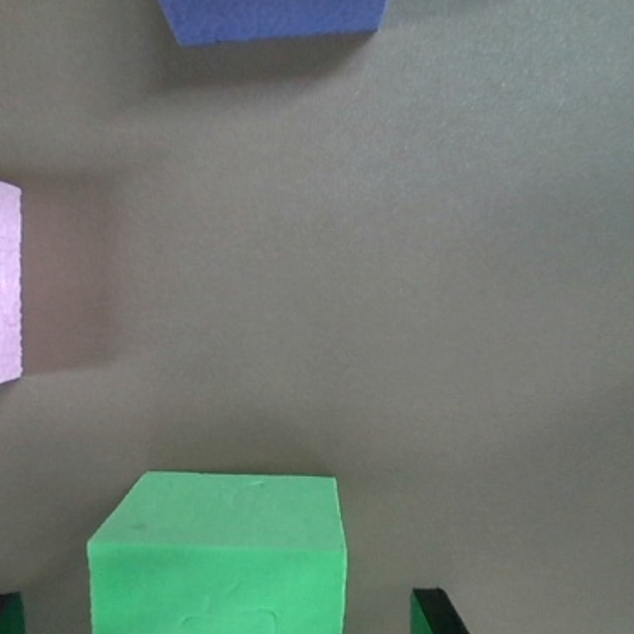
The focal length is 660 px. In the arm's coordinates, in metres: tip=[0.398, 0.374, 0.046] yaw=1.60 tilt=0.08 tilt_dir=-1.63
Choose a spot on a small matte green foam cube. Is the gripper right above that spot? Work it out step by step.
Small matte green foam cube: pixel (219, 617)
Spot straight below the gripper: (218, 602)
Error right in the image ≈ 0.002 m
Error up in the image ≈ 0.001 m
Image right, in the arm's axes = (cos(yaw), sin(yaw)) = (cos(1.60), sin(1.60)) = (-0.029, 1.000)
Image up, in the arm's axes = (-sin(yaw), cos(yaw)) = (-1.000, -0.029)
Move = error right × image right + error up × image up = 0.002 × (-0.029, 1.000) + 0.001 × (-1.000, -0.029) = (-0.001, 0.002) m
Target = tip + move = (0.398, 0.374) + (-0.001, 0.002) = (0.397, 0.376) m
Length of the move = √((-0.001)² + 0.002²) = 0.002 m
Lined up (within 0.02 m)? 0.002 < 0.02, so yes
